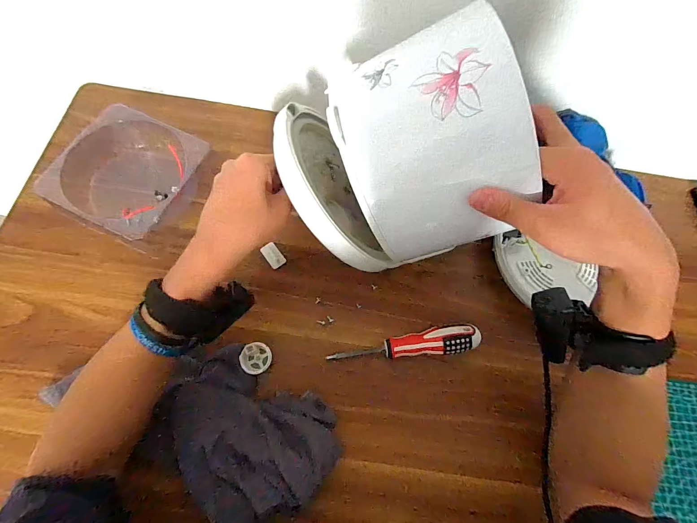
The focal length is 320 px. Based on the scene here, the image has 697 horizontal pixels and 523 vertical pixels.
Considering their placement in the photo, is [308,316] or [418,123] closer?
[418,123]

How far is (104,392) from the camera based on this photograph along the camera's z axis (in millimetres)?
298

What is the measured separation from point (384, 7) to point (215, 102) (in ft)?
1.036

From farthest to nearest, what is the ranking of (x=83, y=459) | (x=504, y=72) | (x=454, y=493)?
(x=454, y=493) > (x=83, y=459) > (x=504, y=72)

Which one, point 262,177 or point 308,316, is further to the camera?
point 308,316

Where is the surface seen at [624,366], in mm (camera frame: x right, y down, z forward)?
(227, 87, 265)

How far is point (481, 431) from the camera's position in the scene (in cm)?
36.9

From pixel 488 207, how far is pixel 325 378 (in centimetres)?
26.5

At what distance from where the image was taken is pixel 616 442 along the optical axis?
0.291 m

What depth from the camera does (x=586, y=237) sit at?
0.236 m

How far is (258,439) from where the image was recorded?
0.336 metres

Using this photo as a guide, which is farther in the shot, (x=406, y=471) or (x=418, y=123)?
(x=406, y=471)

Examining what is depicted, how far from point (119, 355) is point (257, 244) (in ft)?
0.569

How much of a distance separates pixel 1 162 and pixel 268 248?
1.498 m

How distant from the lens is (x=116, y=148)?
1.496 feet

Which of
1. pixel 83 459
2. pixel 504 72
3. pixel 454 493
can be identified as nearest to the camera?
pixel 504 72

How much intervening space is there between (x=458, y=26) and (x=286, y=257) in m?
0.309

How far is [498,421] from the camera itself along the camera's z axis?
14.56 inches

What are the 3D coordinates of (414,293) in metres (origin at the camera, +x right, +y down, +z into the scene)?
(0.091, 0.044, 0.444)

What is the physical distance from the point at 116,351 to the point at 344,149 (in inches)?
11.48

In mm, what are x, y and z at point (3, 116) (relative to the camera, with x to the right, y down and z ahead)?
(-1306, -548, 1218)

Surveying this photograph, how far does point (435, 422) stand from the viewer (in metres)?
0.380

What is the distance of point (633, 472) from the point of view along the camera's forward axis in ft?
0.923
